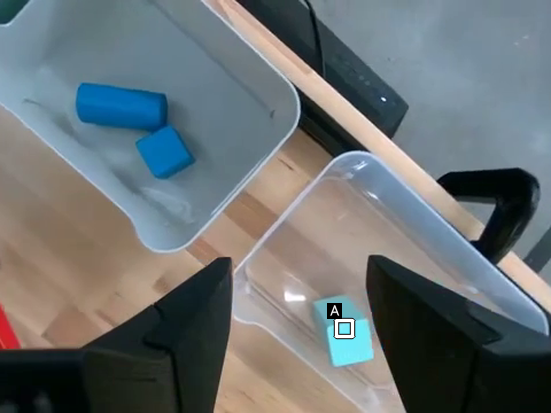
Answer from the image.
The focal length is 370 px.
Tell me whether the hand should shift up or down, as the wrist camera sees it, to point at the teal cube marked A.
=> In the picture, down.
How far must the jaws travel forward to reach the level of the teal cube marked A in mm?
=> 120 millimeters or so.
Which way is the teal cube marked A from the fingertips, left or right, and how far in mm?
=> Something like 42 millimeters to the right.
